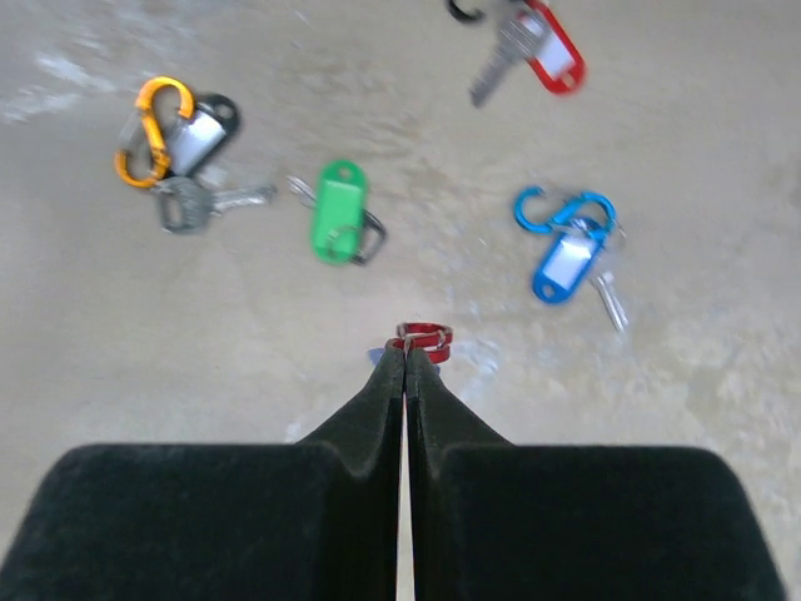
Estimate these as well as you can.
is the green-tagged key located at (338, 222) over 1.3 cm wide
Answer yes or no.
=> Yes
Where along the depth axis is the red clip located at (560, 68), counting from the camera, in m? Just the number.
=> 0.239
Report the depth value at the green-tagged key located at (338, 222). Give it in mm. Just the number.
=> 231
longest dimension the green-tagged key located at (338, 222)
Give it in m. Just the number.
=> 0.048
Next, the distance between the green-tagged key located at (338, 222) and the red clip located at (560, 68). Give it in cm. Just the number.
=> 13.3
